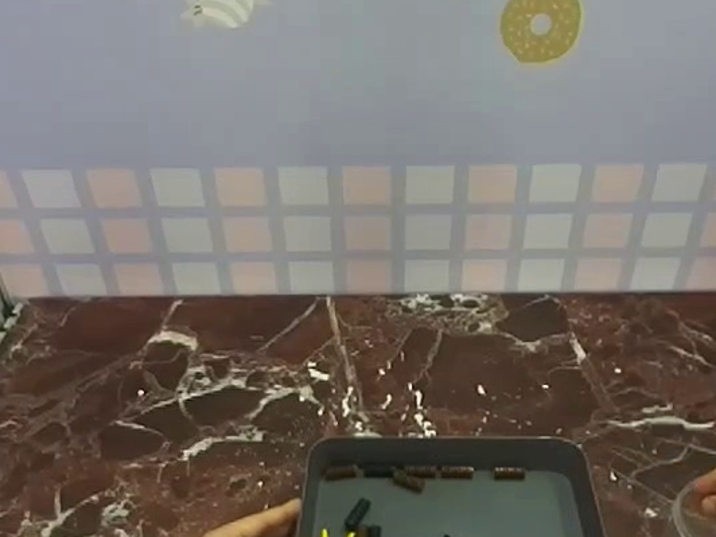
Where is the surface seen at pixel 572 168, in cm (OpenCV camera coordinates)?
(26.2, -12.1, 85.5)

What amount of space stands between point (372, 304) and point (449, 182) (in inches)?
7.48

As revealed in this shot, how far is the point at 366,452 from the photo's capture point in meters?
0.723

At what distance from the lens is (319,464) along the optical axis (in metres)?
0.704

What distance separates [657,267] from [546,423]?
0.324 m

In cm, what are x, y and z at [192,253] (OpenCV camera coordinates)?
(-21.9, -1.8, 94.8)

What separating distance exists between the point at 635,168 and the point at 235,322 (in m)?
0.539

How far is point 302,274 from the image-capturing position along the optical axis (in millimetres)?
963

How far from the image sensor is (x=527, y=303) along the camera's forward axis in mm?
921

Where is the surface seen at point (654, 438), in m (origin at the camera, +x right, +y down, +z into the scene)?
(0.318, 0.182, 0.734)

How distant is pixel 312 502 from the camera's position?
0.679m

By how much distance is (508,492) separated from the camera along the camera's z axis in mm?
678

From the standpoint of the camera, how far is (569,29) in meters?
0.769

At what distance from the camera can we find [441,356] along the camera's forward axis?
843mm

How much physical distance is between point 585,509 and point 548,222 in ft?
1.266

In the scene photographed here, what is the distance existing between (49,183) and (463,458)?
599mm

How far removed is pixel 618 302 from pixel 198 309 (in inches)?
21.93

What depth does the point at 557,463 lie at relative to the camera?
70.0 cm
